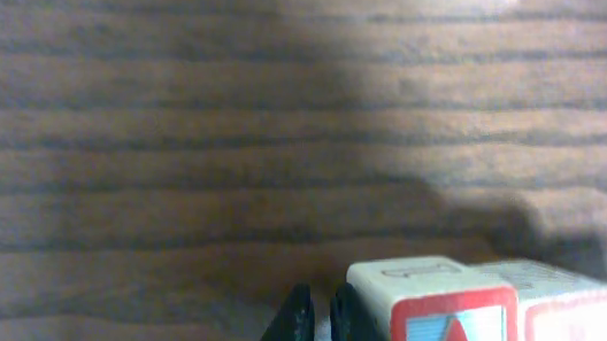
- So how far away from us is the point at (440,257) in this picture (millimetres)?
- The point at (440,257) sits about 105 mm away.
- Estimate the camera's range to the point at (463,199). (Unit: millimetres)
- Somewhere near 107 mm.
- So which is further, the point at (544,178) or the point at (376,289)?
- The point at (544,178), by depth.
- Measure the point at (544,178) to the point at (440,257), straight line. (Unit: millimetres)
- Close to 43 mm.
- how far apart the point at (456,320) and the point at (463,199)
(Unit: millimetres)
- Just about 44 mm.
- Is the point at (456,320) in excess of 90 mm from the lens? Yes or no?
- no
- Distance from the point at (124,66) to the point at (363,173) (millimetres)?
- Roughly 66 mm.
